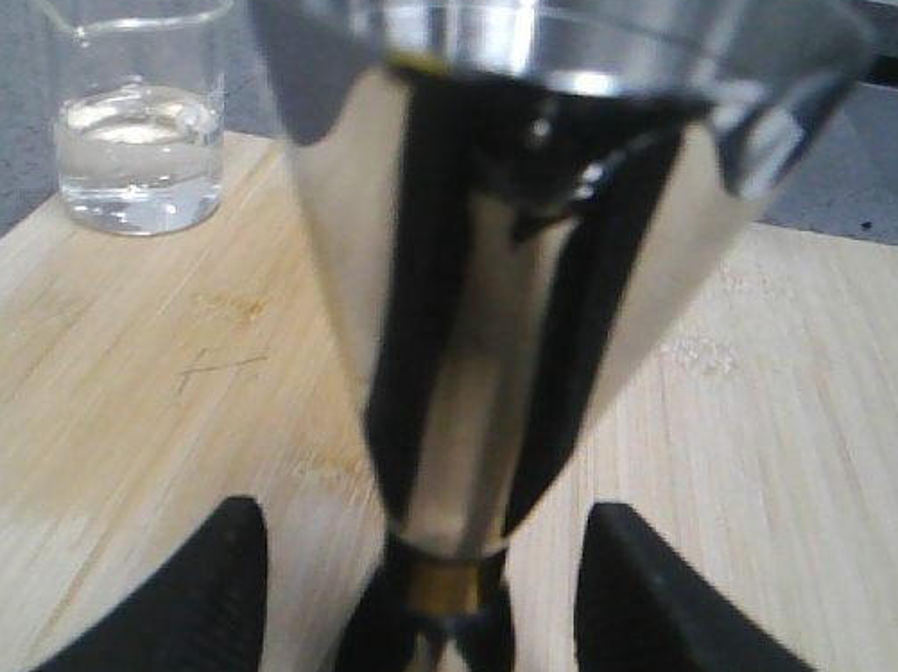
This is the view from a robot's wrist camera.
How distant is the jigger located at (x=542, y=113) from the gripper fingertips?
A) 0.114 meters B) 0.162 meters C) 0.080 meters D) 0.232 meters
C)
